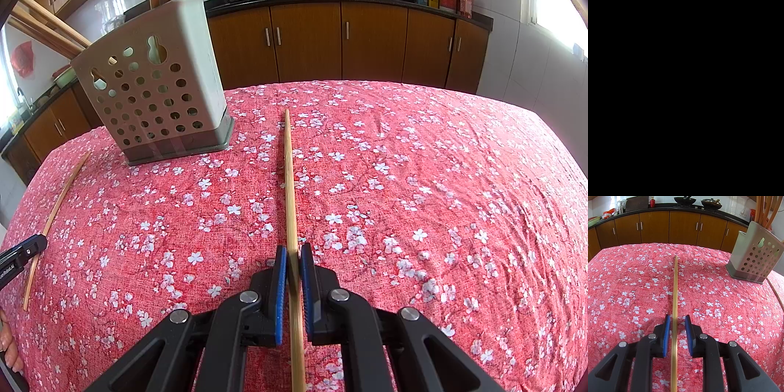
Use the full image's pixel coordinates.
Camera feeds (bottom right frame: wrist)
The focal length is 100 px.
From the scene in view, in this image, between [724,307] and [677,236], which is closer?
[724,307]

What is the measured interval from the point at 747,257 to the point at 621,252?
1.138 feet

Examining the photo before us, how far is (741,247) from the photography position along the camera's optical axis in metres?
0.171

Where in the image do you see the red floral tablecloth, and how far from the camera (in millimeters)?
(614, 302), 132 millimeters

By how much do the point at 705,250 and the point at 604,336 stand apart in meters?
0.337

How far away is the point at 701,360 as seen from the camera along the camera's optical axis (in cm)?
10.1

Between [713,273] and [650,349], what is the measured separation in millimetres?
201

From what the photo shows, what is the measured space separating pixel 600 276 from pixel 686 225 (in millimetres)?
1216

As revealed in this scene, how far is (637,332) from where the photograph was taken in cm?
11.0

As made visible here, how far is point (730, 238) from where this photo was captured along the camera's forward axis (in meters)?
1.162

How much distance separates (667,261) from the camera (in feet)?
0.733

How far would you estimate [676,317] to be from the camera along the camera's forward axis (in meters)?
0.132

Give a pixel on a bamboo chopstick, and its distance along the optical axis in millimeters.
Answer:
[675, 292], 160 millimeters

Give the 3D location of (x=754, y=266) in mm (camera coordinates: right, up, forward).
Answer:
(170, 66, 187)

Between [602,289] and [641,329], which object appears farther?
[602,289]

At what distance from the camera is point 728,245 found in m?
1.257

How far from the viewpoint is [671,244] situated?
0.291m

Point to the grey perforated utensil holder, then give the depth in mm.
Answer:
[757, 261], 174 mm

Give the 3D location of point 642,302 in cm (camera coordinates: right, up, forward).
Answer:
(-6.9, -1.4, 14.1)

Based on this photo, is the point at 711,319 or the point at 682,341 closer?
the point at 682,341
